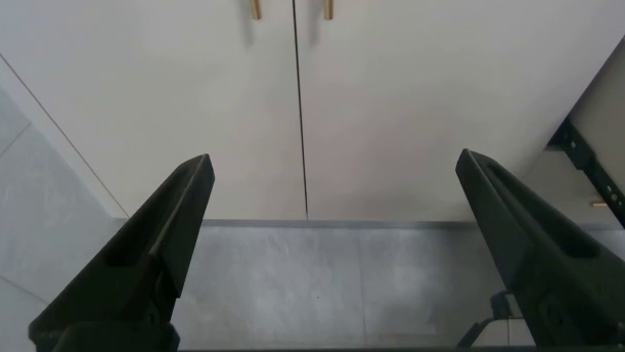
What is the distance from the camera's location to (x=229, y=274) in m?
0.713

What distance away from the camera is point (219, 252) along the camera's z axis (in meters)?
0.740

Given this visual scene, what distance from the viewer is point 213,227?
78.4cm

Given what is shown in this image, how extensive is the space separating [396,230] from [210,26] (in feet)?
1.932

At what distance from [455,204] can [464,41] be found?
30.4cm

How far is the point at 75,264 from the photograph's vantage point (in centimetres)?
60.5

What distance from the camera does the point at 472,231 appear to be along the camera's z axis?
2.545ft

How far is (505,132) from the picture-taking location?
46.6cm

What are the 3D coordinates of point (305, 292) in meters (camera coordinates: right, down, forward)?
(-0.015, 0.242, 0.695)

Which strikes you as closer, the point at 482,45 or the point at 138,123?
the point at 482,45

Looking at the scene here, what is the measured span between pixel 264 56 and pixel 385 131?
191mm

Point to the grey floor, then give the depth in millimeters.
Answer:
[323,287], 697 millimeters

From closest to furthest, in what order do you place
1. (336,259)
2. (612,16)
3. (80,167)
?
(612,16) < (80,167) < (336,259)

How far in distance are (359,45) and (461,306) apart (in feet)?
1.852

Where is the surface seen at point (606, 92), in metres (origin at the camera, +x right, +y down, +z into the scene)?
(0.387, -0.110, 0.437)

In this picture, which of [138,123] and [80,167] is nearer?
[138,123]

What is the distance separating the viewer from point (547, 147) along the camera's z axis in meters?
0.499

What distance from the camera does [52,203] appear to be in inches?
21.94
